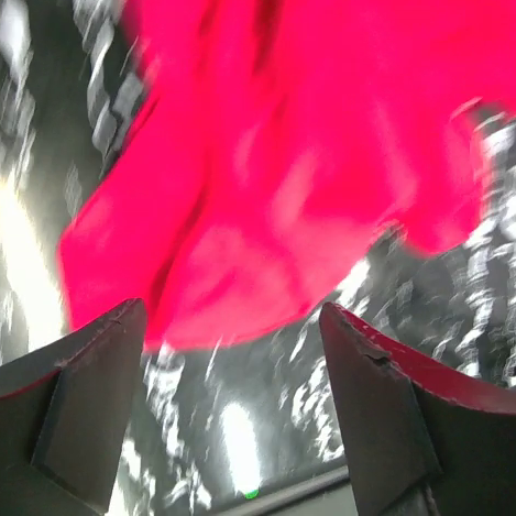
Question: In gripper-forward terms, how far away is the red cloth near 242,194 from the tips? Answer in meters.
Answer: 0.110

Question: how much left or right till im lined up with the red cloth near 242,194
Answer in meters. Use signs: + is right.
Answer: 0.004

